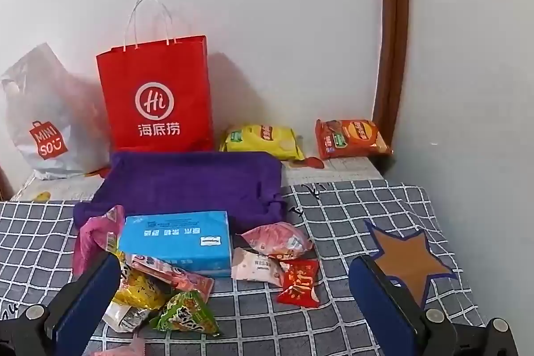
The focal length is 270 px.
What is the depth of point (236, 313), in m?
0.32
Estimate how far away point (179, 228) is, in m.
0.36
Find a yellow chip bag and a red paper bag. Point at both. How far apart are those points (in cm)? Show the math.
Yellow chip bag: pixel (249, 138), depth ≈ 61.9 cm
Red paper bag: pixel (156, 84), depth ≈ 51.6 cm
Difference across the image ≈ 21.8 cm
Depth difference = 61.9 - 51.6 = 10.3 cm
Straight-line distance = sqrt(difference across the image^2 + depth difference^2) = sqrt(21.8^2 + 10.3^2) = 24.1 cm
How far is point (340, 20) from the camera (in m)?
0.56
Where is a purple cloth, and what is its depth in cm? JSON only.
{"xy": [237, 182], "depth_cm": 54.2}
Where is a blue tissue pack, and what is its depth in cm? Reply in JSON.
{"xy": [193, 240], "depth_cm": 34.9}
